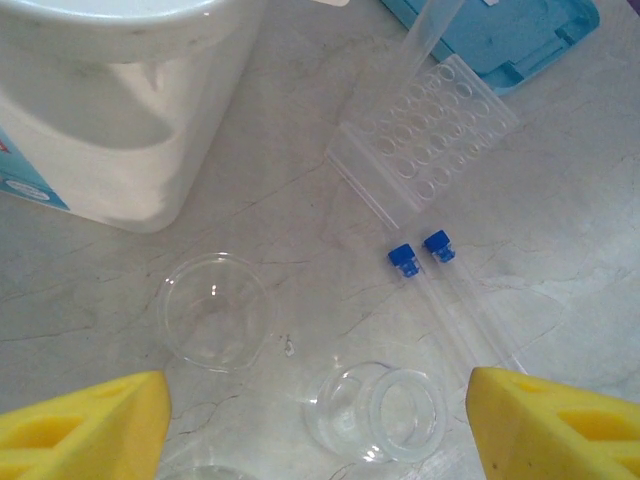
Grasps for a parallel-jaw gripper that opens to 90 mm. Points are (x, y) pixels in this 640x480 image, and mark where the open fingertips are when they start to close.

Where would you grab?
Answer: [[377, 102], [457, 189]]

